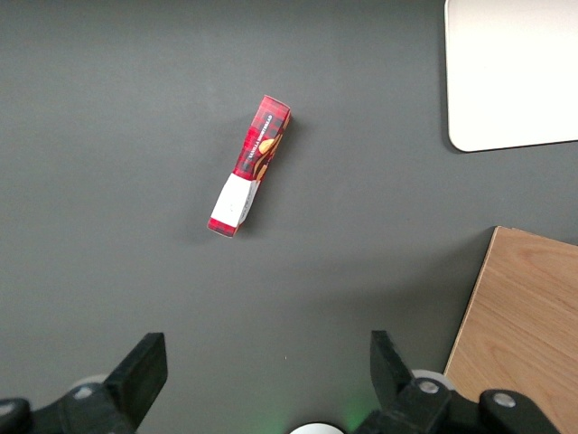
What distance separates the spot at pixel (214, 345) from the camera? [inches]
about 25.9 inches

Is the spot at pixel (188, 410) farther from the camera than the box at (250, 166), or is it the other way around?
the spot at pixel (188, 410)

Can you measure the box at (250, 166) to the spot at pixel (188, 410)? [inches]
about 19.9 inches

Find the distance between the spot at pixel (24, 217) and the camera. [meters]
about 0.613 meters

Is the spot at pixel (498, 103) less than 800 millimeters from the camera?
yes

